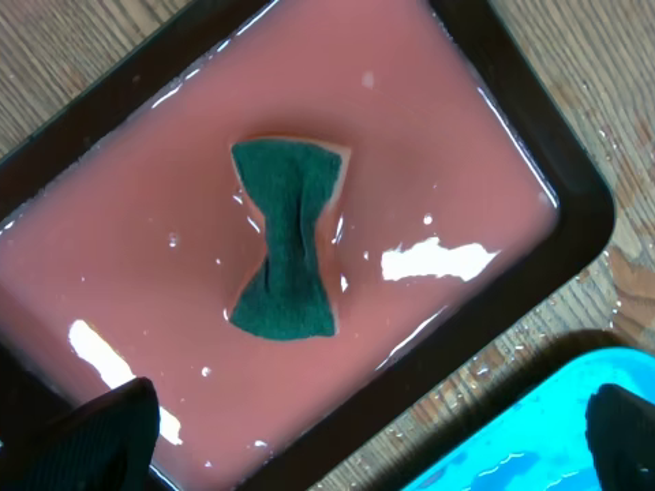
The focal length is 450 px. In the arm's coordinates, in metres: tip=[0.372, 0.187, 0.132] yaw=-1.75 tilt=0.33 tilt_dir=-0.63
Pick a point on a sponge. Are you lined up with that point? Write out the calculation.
Sponge: at (288, 169)
Spot straight below the gripper: (333, 272)
Offset right in the image ≈ -0.019 m
Offset up in the image ≈ 0.050 m
Image right, in the arm's axes = (cos(yaw), sin(yaw)) = (cos(-1.75), sin(-1.75)) = (-0.178, -0.984)
Image up, in the arm's axes = (-sin(yaw), cos(yaw)) = (0.984, -0.178)
Move = offset right × image right + offset up × image up = -0.019 × (-0.178, -0.984) + 0.050 × (0.984, -0.178) = (0.053, 0.010) m
Target = tip + move = (0.372, 0.187) + (0.053, 0.010) = (0.425, 0.197) m
Distance to move = √(0.053² + 0.010²) = 0.054 m
Lined up (within 0.02 m)? 0.054 ≥ 0.02, so no
